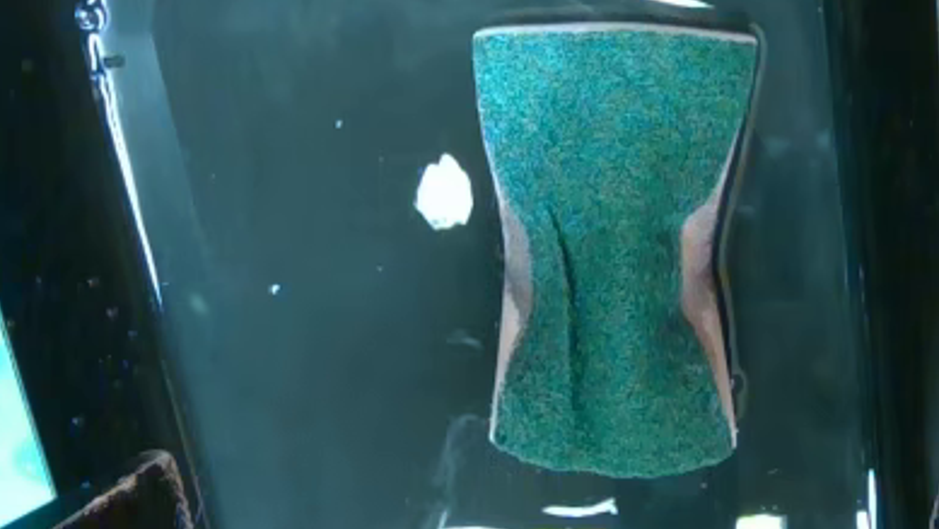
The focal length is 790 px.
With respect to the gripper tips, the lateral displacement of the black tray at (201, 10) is 83 millimetres left.
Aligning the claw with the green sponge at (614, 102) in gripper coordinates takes 11 millimetres right and 28 millimetres up.
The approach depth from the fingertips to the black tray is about 112 millimetres.
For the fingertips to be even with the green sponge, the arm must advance 73 millimetres.
